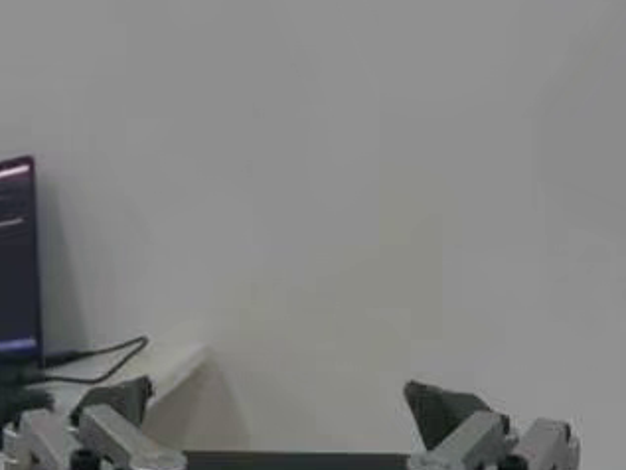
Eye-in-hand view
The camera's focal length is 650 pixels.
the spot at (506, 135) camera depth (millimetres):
669
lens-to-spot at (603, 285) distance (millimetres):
661
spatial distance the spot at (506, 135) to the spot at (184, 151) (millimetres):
351
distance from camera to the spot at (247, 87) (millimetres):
725
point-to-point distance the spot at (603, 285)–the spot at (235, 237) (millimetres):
383
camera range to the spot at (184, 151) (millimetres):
747
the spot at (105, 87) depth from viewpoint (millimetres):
763
